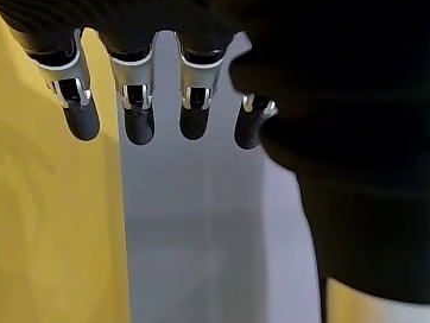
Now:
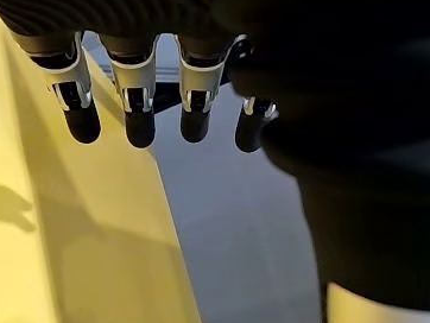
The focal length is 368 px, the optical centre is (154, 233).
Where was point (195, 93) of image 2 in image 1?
on the gripper
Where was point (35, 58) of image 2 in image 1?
on the gripper
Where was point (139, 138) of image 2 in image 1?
on the gripper
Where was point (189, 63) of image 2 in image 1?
on the gripper
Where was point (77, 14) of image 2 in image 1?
on the gripper
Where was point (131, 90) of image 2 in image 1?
on the gripper
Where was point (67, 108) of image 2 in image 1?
on the gripper
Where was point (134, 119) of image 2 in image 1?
on the gripper
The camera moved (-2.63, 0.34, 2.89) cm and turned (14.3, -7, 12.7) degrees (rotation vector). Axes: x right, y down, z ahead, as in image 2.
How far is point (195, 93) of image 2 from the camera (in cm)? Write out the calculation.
Match in image 1: it moves with the camera, so can't triangulate
Depth ≈ 16.6 cm
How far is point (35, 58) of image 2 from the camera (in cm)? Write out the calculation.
Match in image 1: it moves with the camera, so can't triangulate
Depth ≈ 12.0 cm
